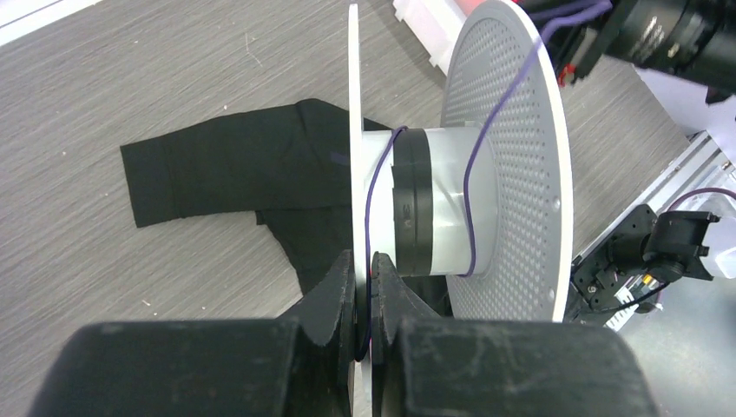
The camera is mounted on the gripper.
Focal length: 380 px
The z-distance from the camera to pixel (18, 175) is 45 cm.
In this image, the depth of pixel (638, 95) is roughly 67 cm.
From the lens, pixel (704, 221) is about 46 cm away.
Pixel (496, 275) lies at roughly 17 cm from the camera.
The distance between the camera and pixel (717, 64) comes out to 26 cm.
The picture puts pixel (58, 220) at a depth of 45 cm.
The picture puts pixel (730, 232) at a depth of 44 cm.
